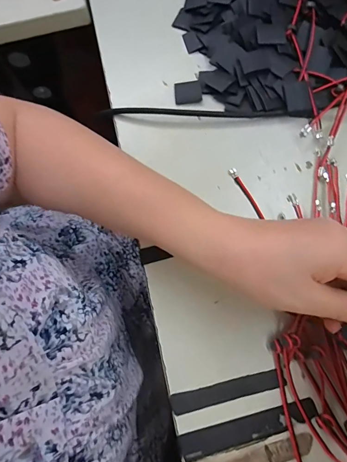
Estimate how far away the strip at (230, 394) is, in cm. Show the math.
Edges: (171, 406), (277, 379)
Actual span ≈ 9.2 cm
Apparent span = √((277 − 171)² + (406 − 379)²) = 109 px
Focal length ≈ 340 px
Depth = focal length × actual span ÷ apparent span = 340 × 9.2 ÷ 109 = 28.7 cm
